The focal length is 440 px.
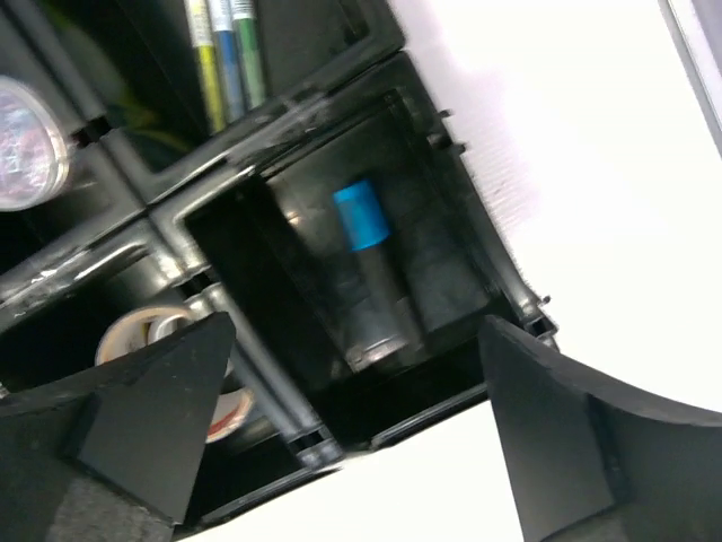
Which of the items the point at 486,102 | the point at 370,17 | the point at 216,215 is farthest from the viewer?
the point at 486,102

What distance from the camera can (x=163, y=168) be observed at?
0.597ft

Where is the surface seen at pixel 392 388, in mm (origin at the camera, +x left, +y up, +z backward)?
(-13, -75, -275)

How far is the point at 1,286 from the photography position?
188 millimetres

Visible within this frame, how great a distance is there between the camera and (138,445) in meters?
0.093

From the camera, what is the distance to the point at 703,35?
0.229 m

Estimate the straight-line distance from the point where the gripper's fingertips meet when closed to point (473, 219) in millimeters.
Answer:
66

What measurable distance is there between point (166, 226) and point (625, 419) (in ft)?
0.562

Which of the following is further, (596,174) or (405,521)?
(405,521)

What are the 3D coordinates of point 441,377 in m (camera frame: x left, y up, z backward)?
(-0.042, -0.065, -0.261)

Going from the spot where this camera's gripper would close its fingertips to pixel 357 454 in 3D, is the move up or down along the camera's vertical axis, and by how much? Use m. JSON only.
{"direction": "down", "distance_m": 0.077}

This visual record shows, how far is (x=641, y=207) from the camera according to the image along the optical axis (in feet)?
0.828

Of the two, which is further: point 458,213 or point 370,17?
point 458,213

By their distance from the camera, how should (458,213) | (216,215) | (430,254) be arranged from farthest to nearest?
(430,254), (216,215), (458,213)

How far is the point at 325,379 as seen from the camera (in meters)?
0.238

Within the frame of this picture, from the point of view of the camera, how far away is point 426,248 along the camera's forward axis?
0.259 meters

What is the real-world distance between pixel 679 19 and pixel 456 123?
0.408ft

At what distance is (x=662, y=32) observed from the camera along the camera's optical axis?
22.8 centimetres

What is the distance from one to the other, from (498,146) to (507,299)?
0.099 metres

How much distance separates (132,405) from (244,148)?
4.29 inches

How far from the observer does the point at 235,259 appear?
209mm

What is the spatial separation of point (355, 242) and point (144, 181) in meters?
0.114

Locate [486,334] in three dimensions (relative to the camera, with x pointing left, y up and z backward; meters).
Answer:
(-0.038, -0.022, -0.144)

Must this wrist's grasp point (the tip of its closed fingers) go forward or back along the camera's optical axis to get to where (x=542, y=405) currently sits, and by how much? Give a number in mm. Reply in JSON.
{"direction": "back", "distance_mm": 53}

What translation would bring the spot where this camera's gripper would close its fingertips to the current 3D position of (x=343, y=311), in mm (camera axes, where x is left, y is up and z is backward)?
(11, -7, -122)

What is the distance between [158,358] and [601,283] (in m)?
0.250

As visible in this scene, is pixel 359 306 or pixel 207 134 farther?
pixel 359 306
